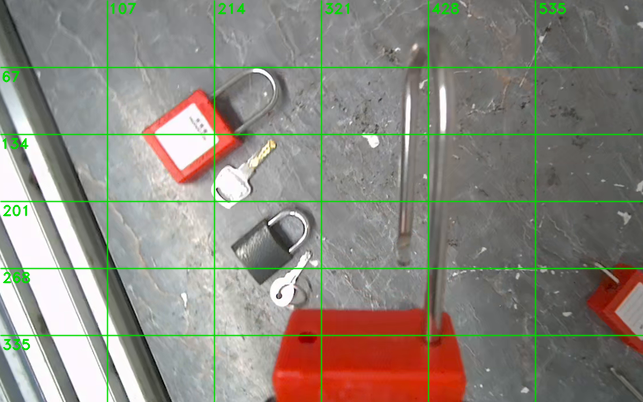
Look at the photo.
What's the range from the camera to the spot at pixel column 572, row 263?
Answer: 27.0 cm
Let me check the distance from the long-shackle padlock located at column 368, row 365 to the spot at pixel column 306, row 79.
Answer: 22.1 cm
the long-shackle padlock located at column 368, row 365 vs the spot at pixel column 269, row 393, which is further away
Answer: The spot at pixel column 269, row 393
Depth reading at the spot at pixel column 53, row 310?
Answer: 28.5 cm
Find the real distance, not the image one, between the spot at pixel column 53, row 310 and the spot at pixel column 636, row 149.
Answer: 42.5 cm
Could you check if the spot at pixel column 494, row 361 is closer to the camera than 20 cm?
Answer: No
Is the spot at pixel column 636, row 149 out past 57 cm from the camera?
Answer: No
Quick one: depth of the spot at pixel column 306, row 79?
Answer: 27.1 cm
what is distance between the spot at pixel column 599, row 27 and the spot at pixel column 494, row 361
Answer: 24.3 cm
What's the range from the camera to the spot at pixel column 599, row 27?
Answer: 26.1 cm
